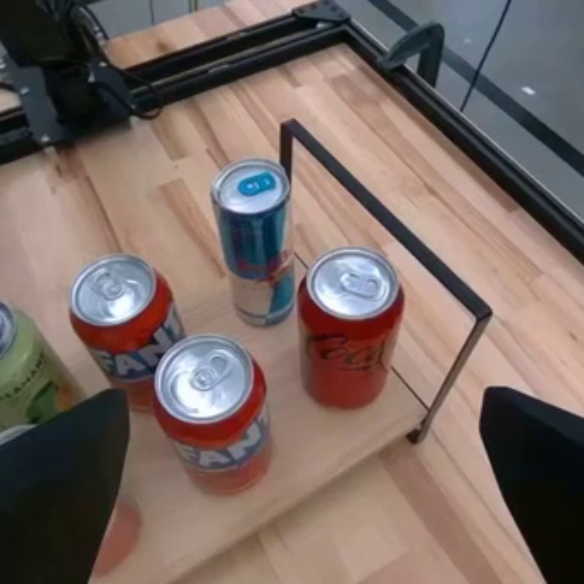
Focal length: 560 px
> Suppose a robot labels objects in order along a horizontal pass, and the red can located at (350,326) gets an earlier label than the slim blue-and-silver can located at (255,242). Did it start at the left or right?
right
> Which way would a fan aimed from the slim blue-and-silver can located at (255,242) at the red can located at (350,326) push the air, right or left as seen by the camera?
right
